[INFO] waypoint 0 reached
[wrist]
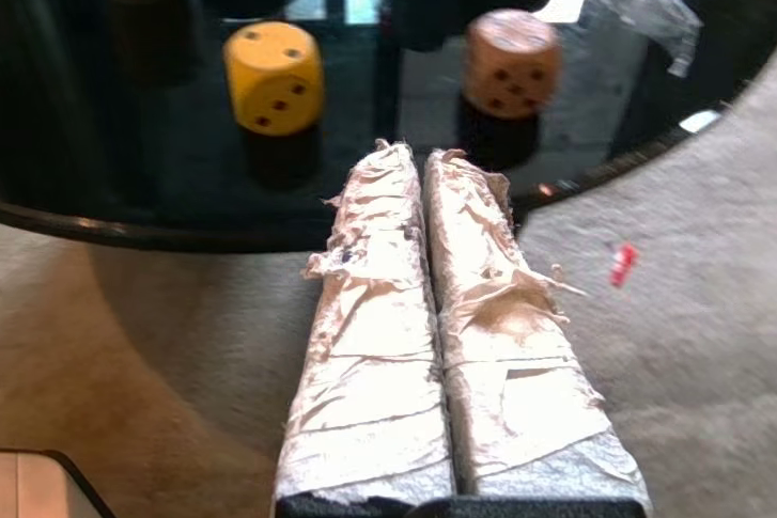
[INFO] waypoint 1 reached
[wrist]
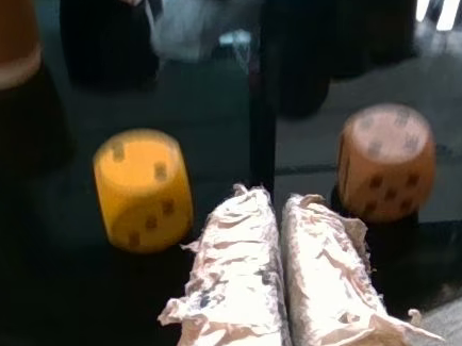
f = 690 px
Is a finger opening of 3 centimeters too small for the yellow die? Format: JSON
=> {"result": true}
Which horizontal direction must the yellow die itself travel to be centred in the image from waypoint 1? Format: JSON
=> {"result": "right"}
